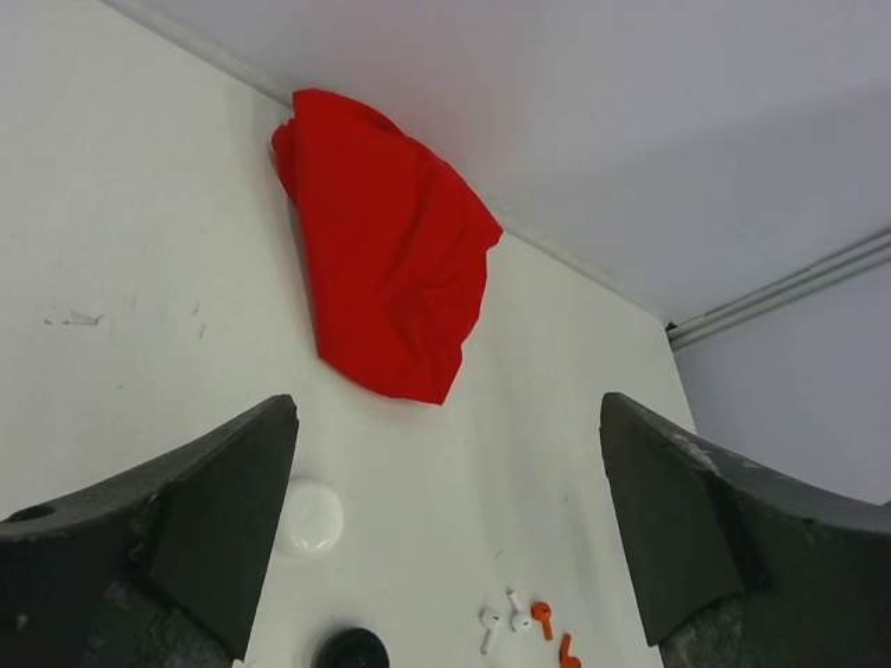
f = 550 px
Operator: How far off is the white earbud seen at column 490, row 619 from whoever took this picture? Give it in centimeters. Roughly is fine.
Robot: 42
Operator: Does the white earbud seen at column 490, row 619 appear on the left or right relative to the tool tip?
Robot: right
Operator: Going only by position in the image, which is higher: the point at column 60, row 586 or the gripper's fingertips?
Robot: the gripper's fingertips
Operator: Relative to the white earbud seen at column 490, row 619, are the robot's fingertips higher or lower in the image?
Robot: higher
